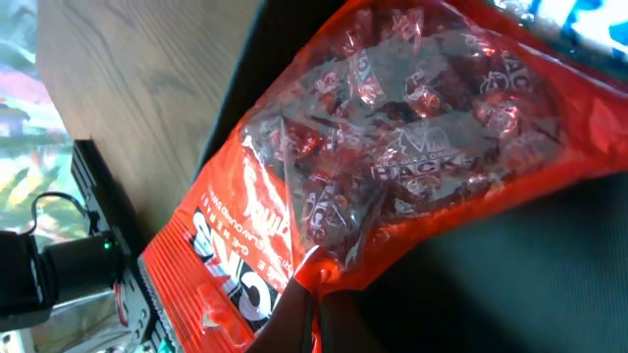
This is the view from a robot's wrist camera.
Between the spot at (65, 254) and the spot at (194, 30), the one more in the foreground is the spot at (194, 30).
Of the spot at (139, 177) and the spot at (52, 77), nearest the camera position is the spot at (139, 177).
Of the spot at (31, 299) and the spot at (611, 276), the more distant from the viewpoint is the spot at (31, 299).
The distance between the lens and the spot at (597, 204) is 5 inches.
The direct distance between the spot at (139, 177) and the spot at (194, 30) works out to 7 inches.
